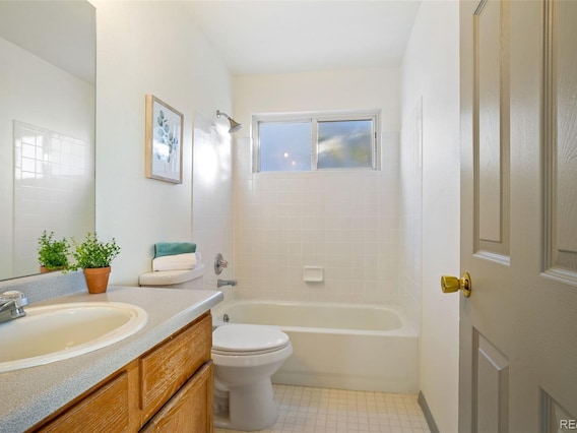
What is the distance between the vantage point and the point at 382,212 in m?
2.59

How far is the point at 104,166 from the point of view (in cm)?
132

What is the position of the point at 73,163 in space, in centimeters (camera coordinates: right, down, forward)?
(-82, -21, 116)

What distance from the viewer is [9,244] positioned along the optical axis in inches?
37.3

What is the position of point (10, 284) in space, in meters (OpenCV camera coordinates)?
(-0.84, 0.20, 0.92)

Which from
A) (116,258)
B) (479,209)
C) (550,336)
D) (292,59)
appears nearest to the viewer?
(550,336)

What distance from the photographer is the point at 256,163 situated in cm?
290

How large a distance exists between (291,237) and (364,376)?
1.28m

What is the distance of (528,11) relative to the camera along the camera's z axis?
1.69ft

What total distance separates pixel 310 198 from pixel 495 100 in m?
2.09

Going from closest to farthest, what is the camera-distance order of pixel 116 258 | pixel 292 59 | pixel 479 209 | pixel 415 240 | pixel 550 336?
pixel 550 336, pixel 479 209, pixel 116 258, pixel 415 240, pixel 292 59

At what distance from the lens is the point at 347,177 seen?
105 inches

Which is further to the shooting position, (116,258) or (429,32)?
(429,32)

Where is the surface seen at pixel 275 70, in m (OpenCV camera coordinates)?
(-0.11, -1.34, 2.69)

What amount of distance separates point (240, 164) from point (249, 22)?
117 centimetres

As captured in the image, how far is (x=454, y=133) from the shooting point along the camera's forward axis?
1.23m

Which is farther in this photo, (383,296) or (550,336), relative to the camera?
(383,296)

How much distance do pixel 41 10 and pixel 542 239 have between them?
1.62 m

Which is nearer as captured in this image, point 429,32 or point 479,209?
point 479,209

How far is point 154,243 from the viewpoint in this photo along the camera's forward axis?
1.65m

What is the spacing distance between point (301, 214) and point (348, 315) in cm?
99

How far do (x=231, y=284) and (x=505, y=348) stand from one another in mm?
2075

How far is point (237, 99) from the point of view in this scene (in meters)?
2.82
